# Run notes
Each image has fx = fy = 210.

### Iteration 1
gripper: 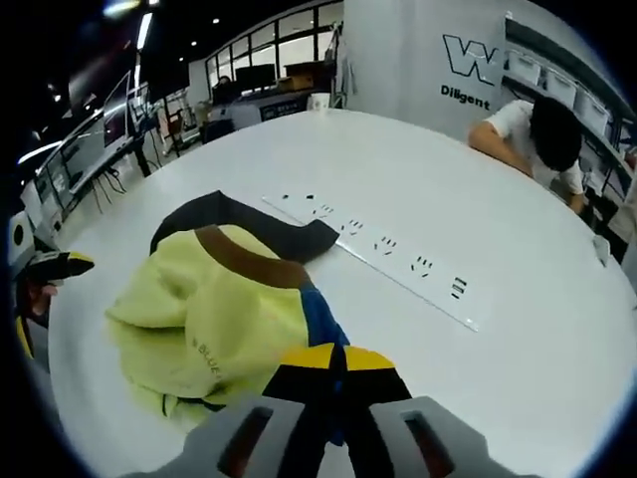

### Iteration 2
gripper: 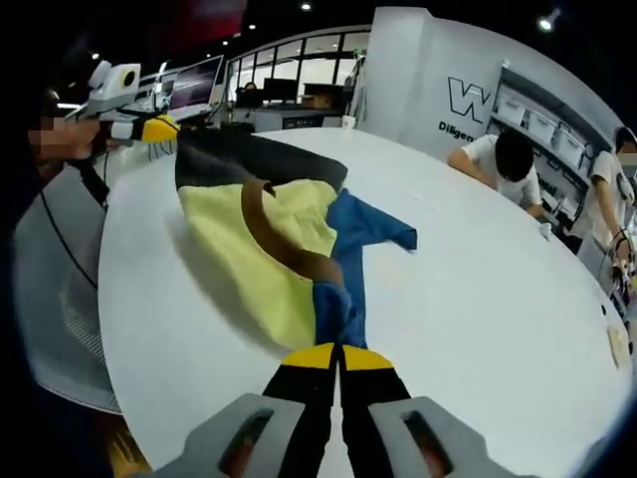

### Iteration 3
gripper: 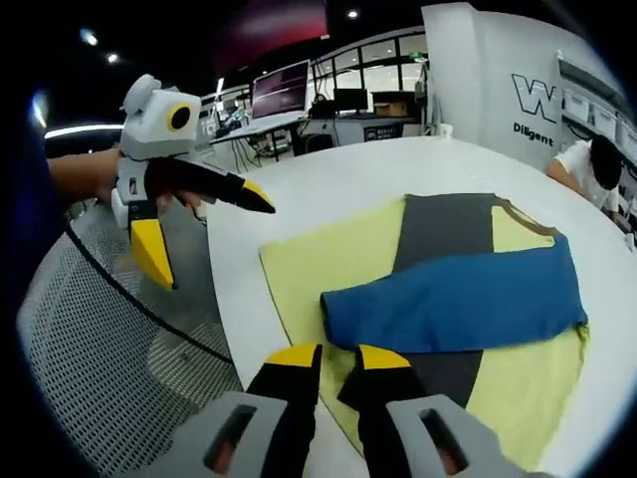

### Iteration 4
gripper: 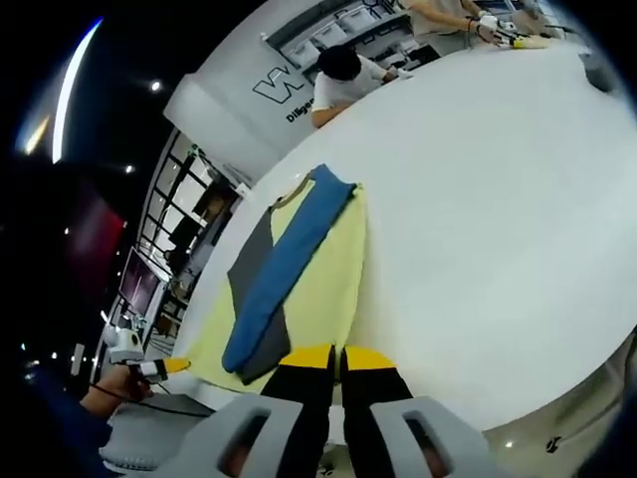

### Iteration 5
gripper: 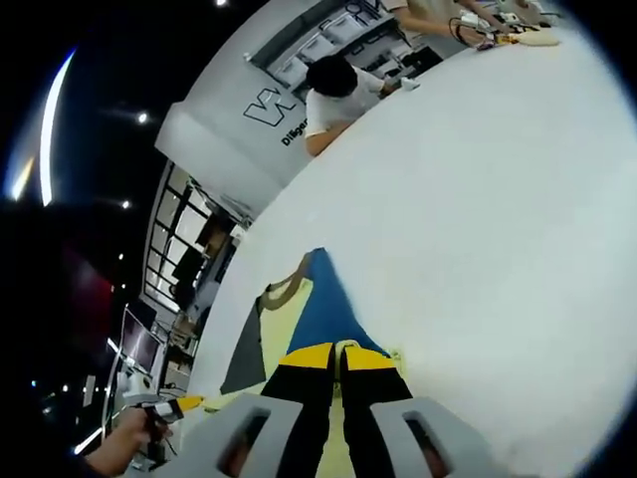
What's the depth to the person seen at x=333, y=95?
76.5 cm
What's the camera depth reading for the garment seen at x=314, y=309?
25.4 cm
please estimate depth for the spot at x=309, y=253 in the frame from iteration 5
34.2 cm
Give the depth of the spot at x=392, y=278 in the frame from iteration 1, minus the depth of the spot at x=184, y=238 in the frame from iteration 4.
-240.2 cm
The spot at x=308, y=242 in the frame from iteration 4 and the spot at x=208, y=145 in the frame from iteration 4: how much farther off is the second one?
198.0 cm
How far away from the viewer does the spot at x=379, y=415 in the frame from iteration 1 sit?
4.7 cm
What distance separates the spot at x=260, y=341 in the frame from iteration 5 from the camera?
30.8 cm
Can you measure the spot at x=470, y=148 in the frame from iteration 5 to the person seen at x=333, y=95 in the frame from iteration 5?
80.6 cm
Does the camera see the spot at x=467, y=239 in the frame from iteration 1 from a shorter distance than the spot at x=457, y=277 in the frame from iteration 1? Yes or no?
no
